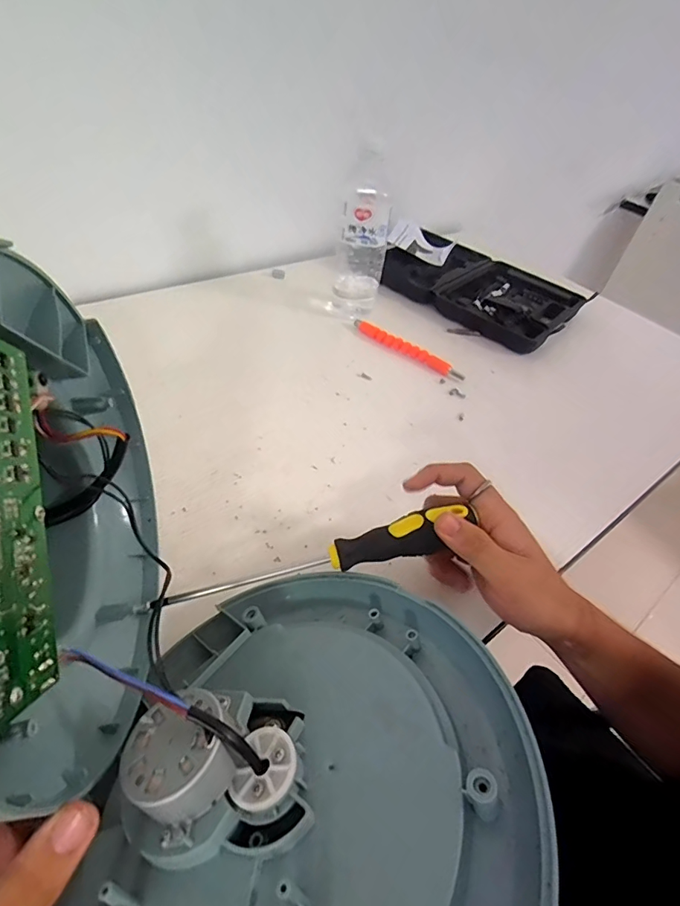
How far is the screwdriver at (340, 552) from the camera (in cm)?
31.0
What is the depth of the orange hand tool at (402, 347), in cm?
58.6
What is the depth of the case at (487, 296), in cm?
70.7
